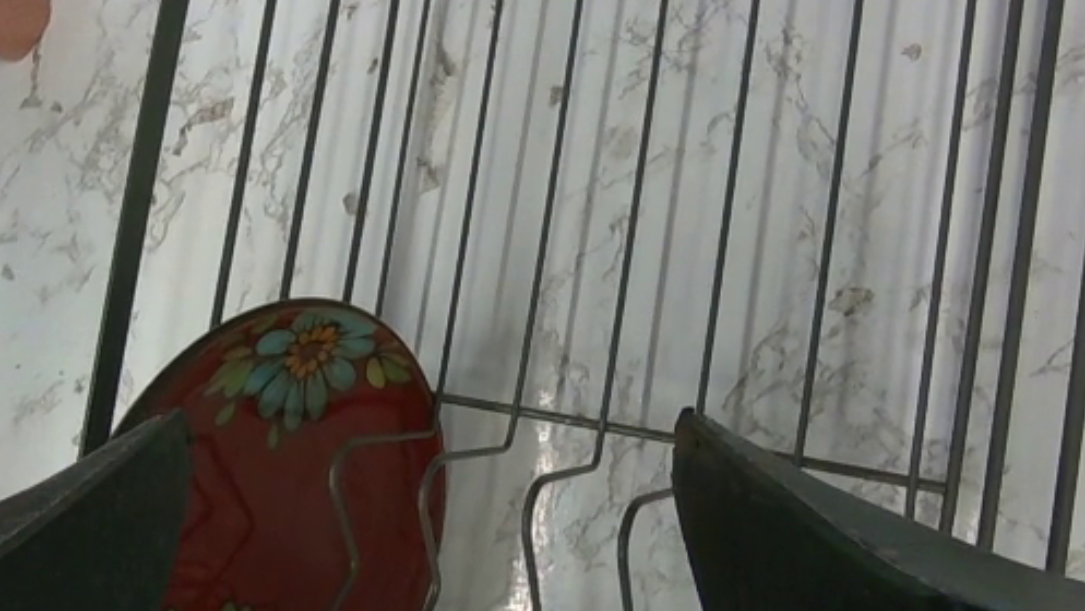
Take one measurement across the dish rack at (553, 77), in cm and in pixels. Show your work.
Actual size ≈ 29.9 cm
Edges: (226, 229), (1020, 336)
Size in the image = √((1020 − 226)² + (336 − 229)²) = 801 px
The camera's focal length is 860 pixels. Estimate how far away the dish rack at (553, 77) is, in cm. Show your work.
Depth = focal length × actual size / size in the image = 860 × 29.9 / 801 = 32.1 cm
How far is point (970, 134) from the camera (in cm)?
26.2
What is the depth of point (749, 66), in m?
0.292
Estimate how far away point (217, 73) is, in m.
0.396
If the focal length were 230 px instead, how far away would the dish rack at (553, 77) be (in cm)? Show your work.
Depth = focal length × actual size / size in the image = 230 × 29.9 / 801 = 8.6 cm
